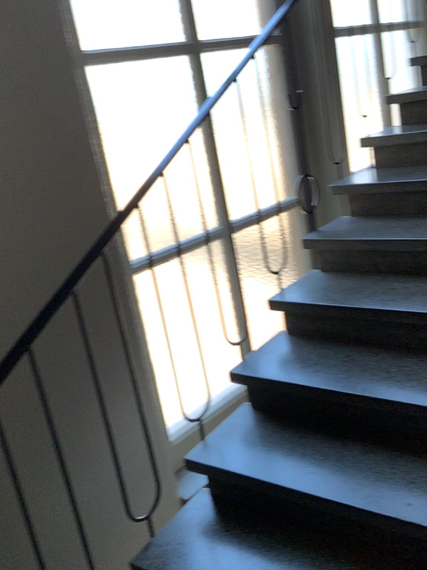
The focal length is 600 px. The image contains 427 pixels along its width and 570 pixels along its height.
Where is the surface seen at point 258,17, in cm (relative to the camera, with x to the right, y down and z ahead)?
(23, -136, 299)

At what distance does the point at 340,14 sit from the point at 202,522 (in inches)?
120

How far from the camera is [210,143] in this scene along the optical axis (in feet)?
7.06

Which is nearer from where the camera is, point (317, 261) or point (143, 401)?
point (143, 401)

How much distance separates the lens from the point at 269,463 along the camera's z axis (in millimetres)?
1882

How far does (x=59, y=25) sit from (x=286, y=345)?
138 centimetres

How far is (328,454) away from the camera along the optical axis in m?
1.86

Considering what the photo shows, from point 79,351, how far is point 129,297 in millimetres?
267

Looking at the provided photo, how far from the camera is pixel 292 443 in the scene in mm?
1961

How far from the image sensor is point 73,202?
6.58 ft

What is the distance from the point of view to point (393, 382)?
1909mm

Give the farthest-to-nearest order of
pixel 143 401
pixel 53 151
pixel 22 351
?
pixel 143 401 > pixel 53 151 > pixel 22 351

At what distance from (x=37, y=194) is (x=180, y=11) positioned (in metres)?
1.21

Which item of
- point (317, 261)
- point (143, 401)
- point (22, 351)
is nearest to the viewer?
point (22, 351)

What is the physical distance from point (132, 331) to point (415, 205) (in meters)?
1.29

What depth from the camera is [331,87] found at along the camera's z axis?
302 cm

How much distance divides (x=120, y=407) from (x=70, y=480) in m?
0.30

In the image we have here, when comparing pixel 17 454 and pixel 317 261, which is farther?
pixel 317 261

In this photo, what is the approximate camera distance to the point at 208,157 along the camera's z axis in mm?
2175

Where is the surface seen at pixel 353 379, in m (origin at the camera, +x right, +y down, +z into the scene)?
(0.46, 0.31, 1.97)

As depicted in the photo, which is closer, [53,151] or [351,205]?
[53,151]

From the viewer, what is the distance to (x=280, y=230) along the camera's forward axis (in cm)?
315

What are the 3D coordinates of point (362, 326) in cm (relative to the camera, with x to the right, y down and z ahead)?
(54, 15, 217)
